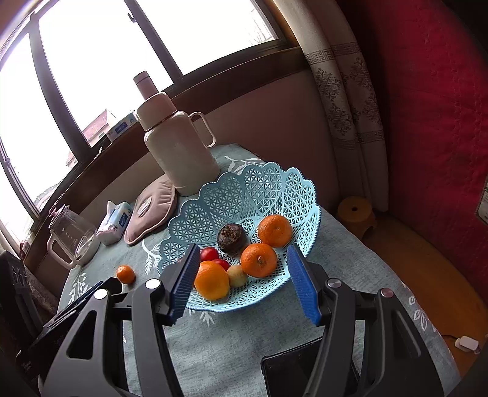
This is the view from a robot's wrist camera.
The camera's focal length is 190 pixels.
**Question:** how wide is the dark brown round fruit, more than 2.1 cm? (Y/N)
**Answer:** Y

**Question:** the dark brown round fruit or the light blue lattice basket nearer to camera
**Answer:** dark brown round fruit

